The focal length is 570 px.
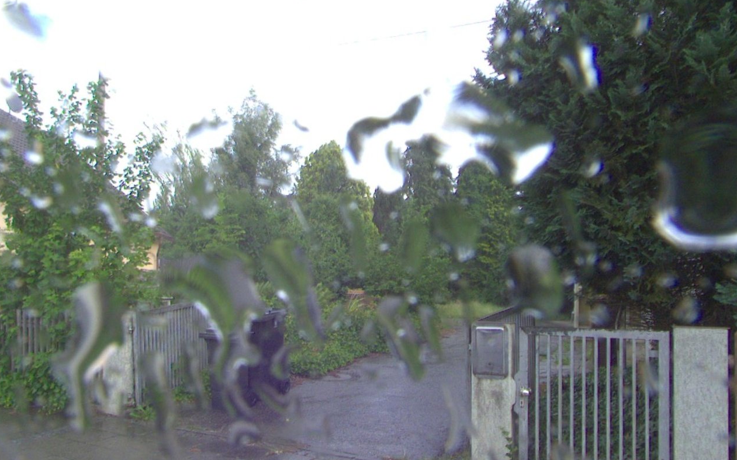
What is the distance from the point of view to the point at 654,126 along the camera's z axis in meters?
4.01

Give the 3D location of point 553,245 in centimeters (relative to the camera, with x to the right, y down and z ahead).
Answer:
(149, 13, 489)

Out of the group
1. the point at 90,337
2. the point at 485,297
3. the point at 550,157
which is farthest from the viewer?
the point at 485,297

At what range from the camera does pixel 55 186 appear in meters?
6.91

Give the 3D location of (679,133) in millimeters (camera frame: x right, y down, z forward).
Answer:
(1920, -566, 3892)

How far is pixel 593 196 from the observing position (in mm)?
4284

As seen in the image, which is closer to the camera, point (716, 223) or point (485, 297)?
point (716, 223)

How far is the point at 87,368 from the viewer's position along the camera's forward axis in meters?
5.99

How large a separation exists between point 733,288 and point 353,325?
687cm

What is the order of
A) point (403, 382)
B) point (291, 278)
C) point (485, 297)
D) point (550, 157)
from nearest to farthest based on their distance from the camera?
point (550, 157), point (403, 382), point (291, 278), point (485, 297)

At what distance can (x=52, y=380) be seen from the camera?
6.07 m

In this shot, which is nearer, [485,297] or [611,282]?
[611,282]

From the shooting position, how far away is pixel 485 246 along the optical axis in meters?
39.2

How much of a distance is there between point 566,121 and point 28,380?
607cm

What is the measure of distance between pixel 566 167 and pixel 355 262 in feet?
54.2

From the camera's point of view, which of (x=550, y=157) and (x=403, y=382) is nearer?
(x=550, y=157)

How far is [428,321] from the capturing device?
1601 cm

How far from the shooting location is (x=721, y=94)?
3729mm

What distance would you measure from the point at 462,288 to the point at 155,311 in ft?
111

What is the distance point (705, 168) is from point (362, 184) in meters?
29.1

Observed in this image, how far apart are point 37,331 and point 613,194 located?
20.1 ft

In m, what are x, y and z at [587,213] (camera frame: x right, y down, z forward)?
(1.65, -0.11, 4.61)

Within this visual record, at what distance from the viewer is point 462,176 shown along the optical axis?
41.2 meters
